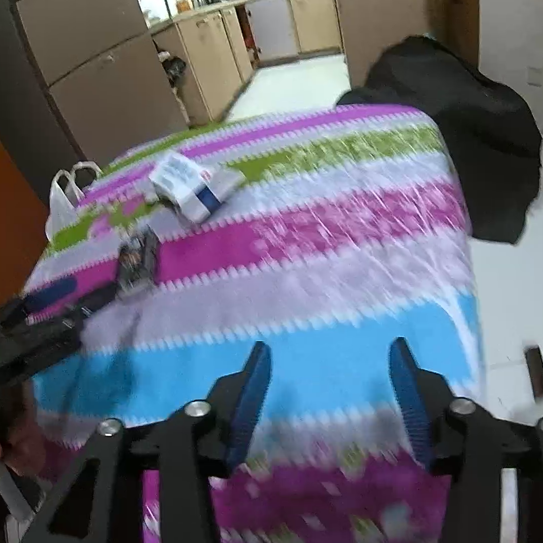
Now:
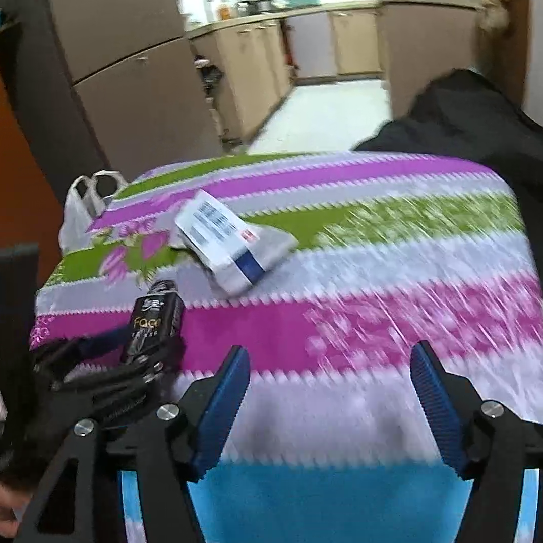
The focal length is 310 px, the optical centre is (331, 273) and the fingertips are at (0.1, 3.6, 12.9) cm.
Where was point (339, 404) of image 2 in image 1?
[276, 284]
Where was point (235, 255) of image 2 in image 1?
[196, 190]
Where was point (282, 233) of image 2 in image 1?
[233, 172]
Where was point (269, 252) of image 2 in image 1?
[223, 187]
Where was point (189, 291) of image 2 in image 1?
[162, 229]
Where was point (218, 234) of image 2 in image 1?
[182, 178]
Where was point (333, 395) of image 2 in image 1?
[272, 279]
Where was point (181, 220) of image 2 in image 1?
[153, 174]
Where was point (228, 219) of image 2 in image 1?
[190, 166]
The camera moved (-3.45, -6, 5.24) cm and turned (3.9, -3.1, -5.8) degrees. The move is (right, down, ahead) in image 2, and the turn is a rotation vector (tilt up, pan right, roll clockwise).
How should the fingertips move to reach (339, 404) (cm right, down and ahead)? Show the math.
Match in image 1: (276, 284)
Lens distortion: too large to triangulate
Estimated depth ≈ 17.8 cm
Right of the camera ≈ 0.5 cm
Down from the camera ≈ 8.0 cm
Offset = (right, down, depth) - fingertips = (0.5, 8.0, 17.8) - (0.1, 3.6, 12.9) = (0.4, 4.4, 4.9) cm
Would the fingertips close on that exact spot? no
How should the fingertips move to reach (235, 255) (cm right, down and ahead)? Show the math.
Match in image 1: (196, 190)
Lens distortion: too large to triangulate
Estimated depth ≈ 23.1 cm
Right of the camera ≈ -7.4 cm
Down from the camera ≈ -1.4 cm
Offset = (right, down, depth) - fingertips = (-7.4, -1.4, 23.1) - (0.1, 3.6, 12.9) = (-7.5, -5.0, 10.2) cm
Would the fingertips close on that exact spot? no
